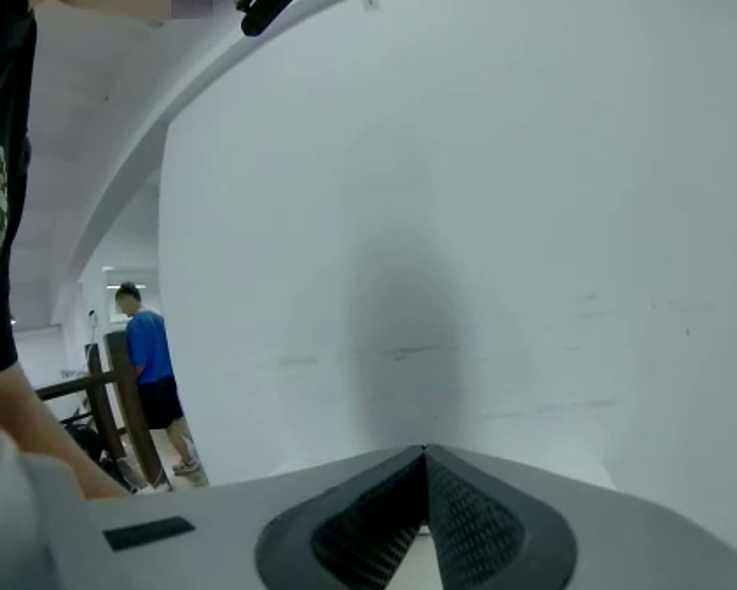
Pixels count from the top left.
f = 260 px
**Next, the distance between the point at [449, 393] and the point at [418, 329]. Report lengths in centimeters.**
14.3 centimeters

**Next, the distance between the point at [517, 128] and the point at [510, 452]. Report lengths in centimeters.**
64.1 centimeters

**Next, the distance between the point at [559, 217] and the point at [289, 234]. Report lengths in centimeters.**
58.7 centimeters

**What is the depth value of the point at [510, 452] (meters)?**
0.415 meters

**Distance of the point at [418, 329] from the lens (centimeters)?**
50.3 centimeters

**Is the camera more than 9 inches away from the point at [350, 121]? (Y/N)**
Y

